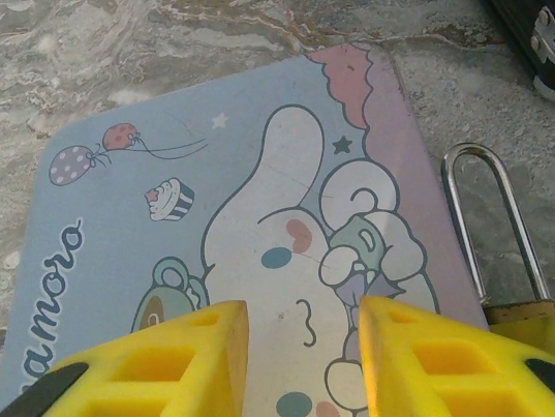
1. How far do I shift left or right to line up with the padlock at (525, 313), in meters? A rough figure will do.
right 0.06
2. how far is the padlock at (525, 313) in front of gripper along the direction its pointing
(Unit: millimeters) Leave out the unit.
13
